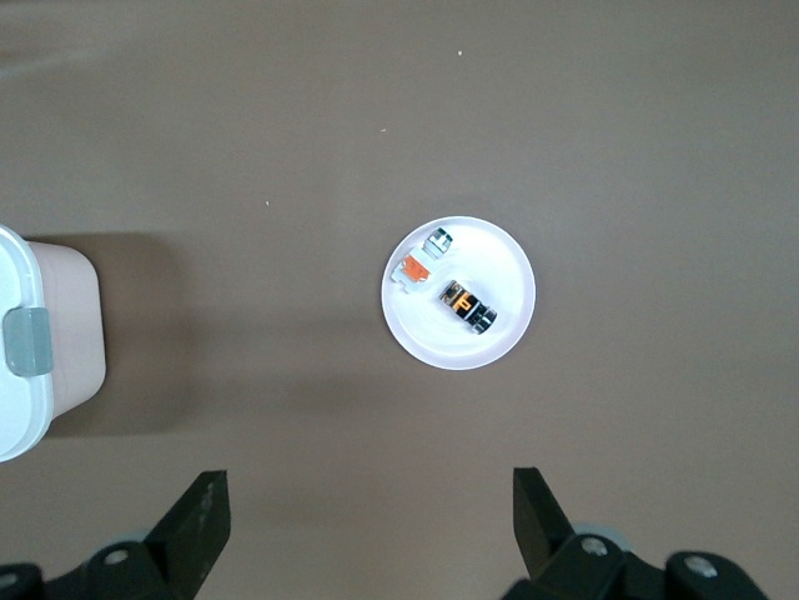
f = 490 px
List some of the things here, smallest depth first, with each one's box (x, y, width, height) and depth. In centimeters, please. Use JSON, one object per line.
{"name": "white plastic container", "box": [0, 225, 106, 236], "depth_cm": 49.0}
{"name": "white plate", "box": [382, 216, 154, 154], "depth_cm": 59.1}

